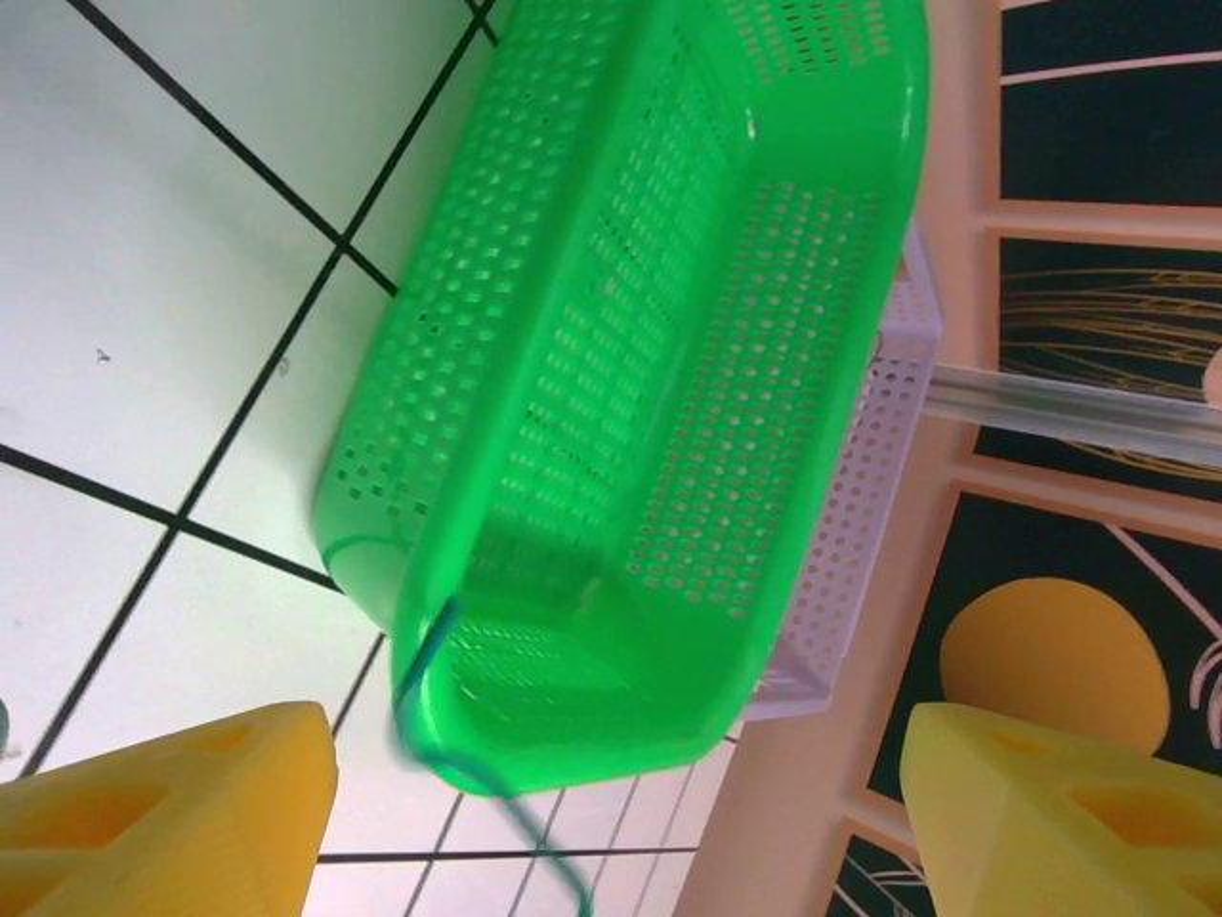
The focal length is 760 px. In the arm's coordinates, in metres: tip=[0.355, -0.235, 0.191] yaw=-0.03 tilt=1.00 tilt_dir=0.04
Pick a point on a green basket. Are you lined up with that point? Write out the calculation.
Green basket: at (587, 447)
Going straight down, the gripper lands at: (13, 451)
Gap right in the image ≈ 0.226 m
Gap up in the image ≈ -0.072 m
Image right, in the arm's axes = (cos(yaw), sin(yaw)) = (cos(-0.03), sin(-0.03)) = (1.000, -0.030)
Image up, in the arm's axes = (-sin(yaw), cos(yaw)) = (0.030, 1.000)
Move = gap right × image right + gap up × image up = 0.226 × (1.000, -0.030) + (-0.072) × (0.030, 1.000) = (0.224, -0.079) m
Target = tip + move = (0.355, -0.235) + (0.224, -0.079) = (0.579, -0.314) m
Distance to move = √(0.224² + (-0.079)²) = 0.238 m
Lined up (within 0.02 m)? 0.238 ≥ 0.02, so no
